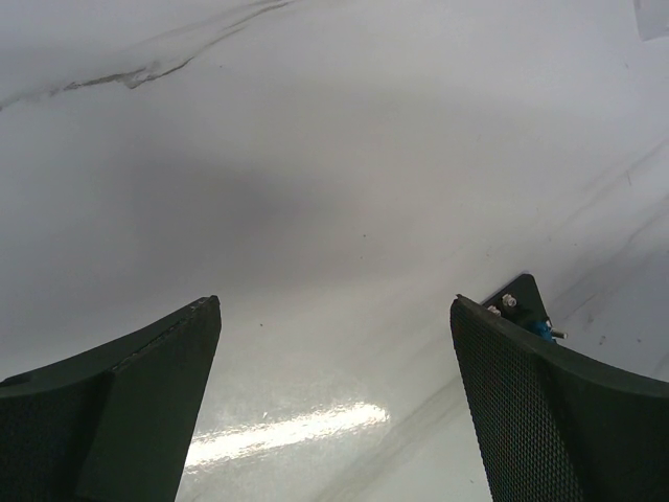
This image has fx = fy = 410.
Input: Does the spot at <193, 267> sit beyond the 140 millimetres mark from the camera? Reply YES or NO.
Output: YES.
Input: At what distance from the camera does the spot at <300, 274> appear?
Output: The spot at <300, 274> sits about 21.1 centimetres away.
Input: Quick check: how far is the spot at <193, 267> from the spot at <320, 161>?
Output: My estimate is 8.4 centimetres.
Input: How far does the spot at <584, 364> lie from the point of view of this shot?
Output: Roughly 8.2 centimetres from the viewpoint.
